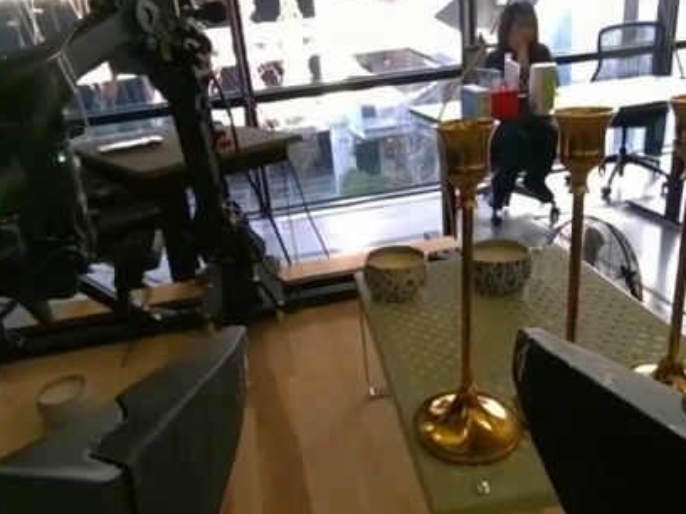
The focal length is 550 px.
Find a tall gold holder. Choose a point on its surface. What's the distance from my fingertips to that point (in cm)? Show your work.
Where the fingertips would meet: pixel (393, 347), depth ~ 10.9 cm
Tall gold holder: pixel (469, 432), depth ~ 32.6 cm
Ahead = object depth - fingertip depth = 32.6 - 10.9 = 21.7 cm
Right of the fingertips ~ 6.7 cm
Down from the fingertips ~ 8.8 cm
Total distance = sqrt(ahead**2 + right**2 + down**2) = sqrt(21.7**2 + 6.7**2 + 8.8**2) = 24.4 cm
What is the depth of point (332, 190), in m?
3.892
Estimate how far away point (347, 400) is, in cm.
63.0
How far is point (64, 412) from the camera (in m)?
0.629
